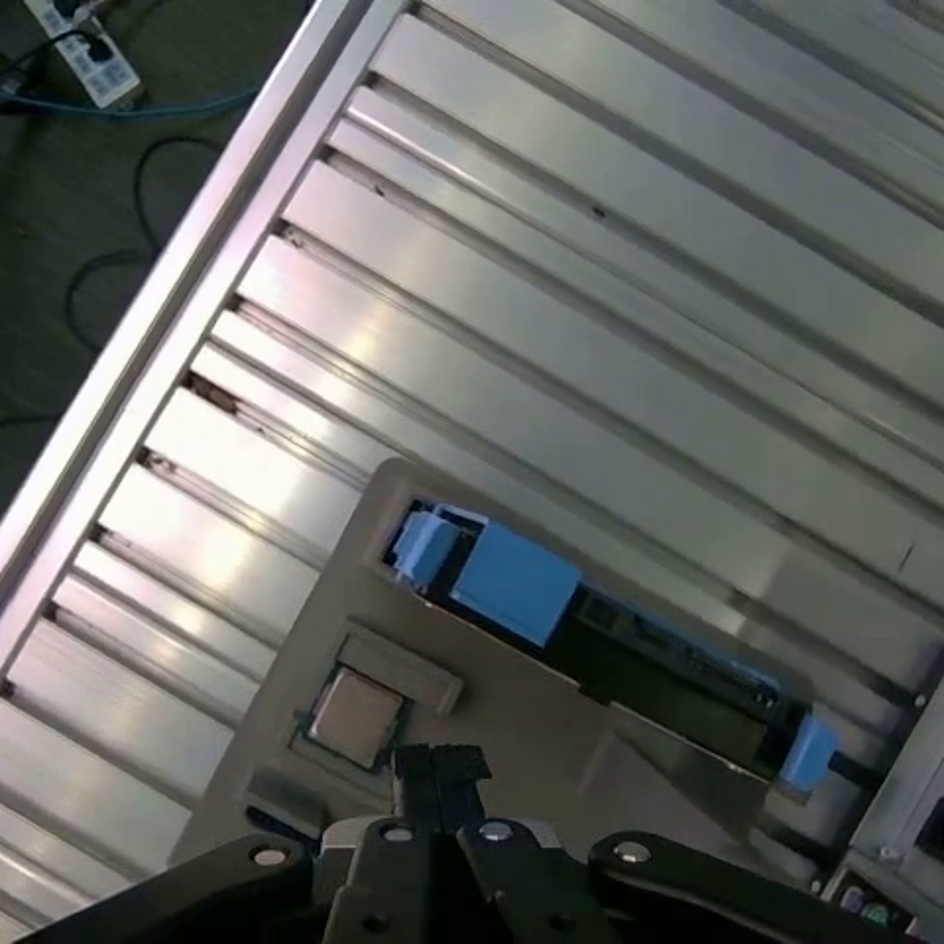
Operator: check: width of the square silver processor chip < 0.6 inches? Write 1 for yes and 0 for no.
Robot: 0
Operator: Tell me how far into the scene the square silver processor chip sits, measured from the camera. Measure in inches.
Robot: Approx. 12.9 inches.
